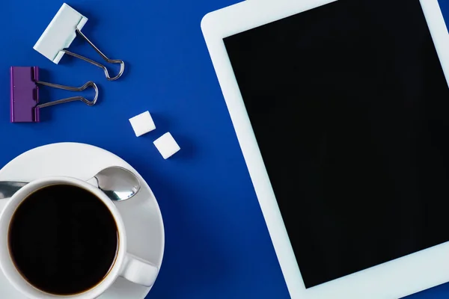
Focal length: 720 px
greater camera distance (the purple binder clip at pixel (31, 94), the cup handle at pixel (138, 270)) ... the purple binder clip
depth at the white binder clip at pixel (66, 37) ... 54.3 centimetres
distance from camera to the black coffee at pixel (63, 239) ... 49.4 centimetres
range to the spot at (426, 74) ... 52.8 centimetres
